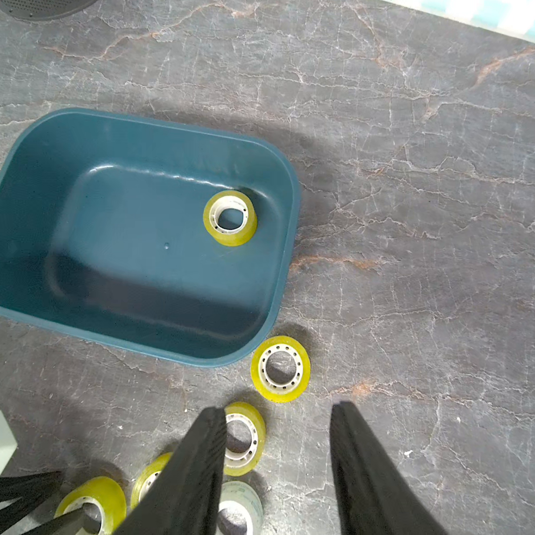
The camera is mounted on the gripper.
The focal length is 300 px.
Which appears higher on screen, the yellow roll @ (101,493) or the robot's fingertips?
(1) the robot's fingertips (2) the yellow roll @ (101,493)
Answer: (1)
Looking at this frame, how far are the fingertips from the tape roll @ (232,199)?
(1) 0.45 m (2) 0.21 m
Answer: (2)
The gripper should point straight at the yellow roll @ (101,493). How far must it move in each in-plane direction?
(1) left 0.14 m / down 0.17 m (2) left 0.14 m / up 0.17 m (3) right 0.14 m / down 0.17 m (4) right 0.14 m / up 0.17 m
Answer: (1)
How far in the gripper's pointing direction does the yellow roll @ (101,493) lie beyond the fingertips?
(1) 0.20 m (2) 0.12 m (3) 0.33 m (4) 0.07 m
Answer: (4)
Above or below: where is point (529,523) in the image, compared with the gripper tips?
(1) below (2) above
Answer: (1)
